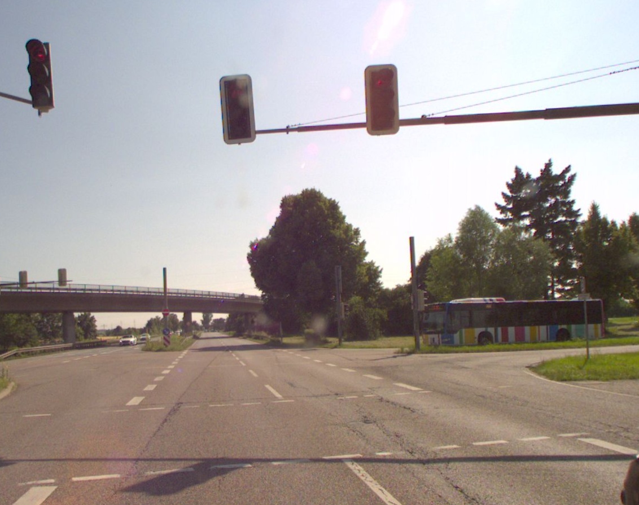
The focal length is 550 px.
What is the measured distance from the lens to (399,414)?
971 centimetres

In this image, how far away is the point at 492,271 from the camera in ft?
168

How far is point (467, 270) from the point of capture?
159 feet

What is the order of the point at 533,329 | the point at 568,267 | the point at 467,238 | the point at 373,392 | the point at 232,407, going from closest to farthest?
1. the point at 232,407
2. the point at 373,392
3. the point at 533,329
4. the point at 467,238
5. the point at 568,267

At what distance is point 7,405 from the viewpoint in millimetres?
10333

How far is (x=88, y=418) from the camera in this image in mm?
8852

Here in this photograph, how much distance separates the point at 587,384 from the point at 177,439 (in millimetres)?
11160

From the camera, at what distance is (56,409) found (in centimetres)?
983

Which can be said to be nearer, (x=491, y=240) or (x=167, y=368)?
(x=167, y=368)

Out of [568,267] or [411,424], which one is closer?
[411,424]

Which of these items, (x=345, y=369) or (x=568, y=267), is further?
(x=568, y=267)

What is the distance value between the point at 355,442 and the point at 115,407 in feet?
18.0

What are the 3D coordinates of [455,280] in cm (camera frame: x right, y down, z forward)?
(1071, 249, 4885)

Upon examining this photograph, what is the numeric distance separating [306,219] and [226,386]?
3899cm

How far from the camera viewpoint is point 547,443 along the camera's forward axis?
24.2 ft

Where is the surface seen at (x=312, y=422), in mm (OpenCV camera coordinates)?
(-141, 2712, 8796)

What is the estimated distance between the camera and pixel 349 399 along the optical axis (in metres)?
11.6

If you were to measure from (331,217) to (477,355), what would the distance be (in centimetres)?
2794

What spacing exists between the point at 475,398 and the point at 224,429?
5.90 m

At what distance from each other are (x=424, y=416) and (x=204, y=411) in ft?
12.7

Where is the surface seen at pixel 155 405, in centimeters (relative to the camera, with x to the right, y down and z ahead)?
(-332, 304, 1043)

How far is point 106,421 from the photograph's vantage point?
8506 millimetres

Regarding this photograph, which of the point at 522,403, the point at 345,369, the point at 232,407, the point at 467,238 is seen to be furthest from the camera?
the point at 467,238
